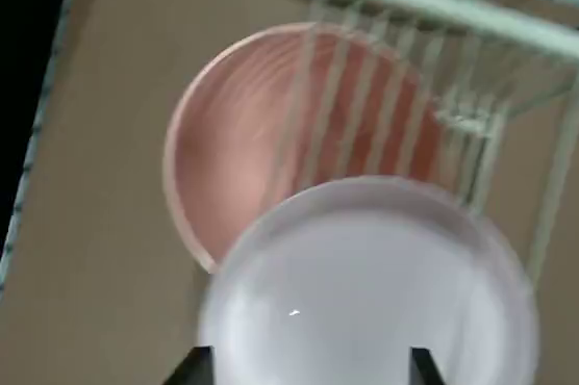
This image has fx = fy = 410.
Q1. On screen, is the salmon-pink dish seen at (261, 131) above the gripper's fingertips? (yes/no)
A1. yes

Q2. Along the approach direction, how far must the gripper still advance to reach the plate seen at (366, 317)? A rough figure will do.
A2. 8 cm

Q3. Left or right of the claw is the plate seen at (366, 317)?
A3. right

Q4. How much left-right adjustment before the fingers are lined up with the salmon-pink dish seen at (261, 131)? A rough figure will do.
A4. 6 cm left

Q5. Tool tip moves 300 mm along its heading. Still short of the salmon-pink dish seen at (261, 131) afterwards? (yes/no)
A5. no

